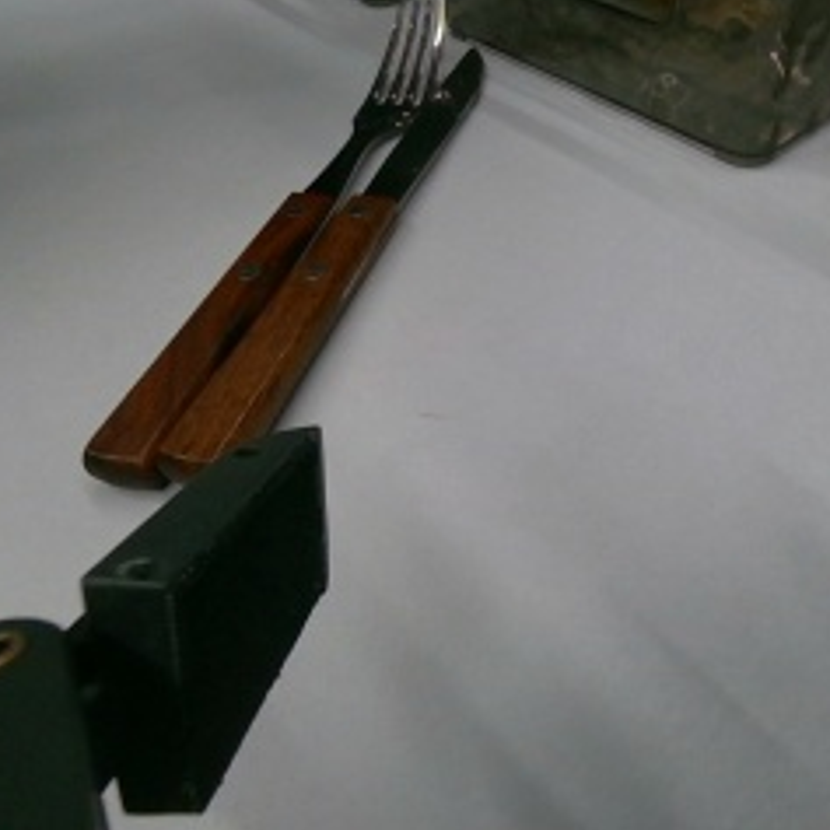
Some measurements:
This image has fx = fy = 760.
How much is the width of the handle at x=236, y=407?
around 0.6 in

If you measured from the camera, would the blade at x=443, y=113 or the handle at x=236, y=407 be closer?
the handle

